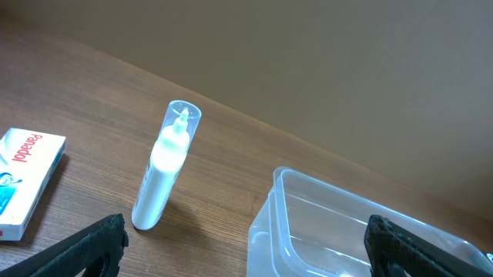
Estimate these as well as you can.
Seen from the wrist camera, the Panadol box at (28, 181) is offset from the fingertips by 19.5 centimetres to the left.
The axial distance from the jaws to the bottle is 11.2 centimetres.
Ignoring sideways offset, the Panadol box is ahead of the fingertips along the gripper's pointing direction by 11.0 centimetres.
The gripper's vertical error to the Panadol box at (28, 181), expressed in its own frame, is 5.9 centimetres down.
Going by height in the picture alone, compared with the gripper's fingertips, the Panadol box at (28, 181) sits higher.
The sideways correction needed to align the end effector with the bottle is 6.9 centimetres to the left.
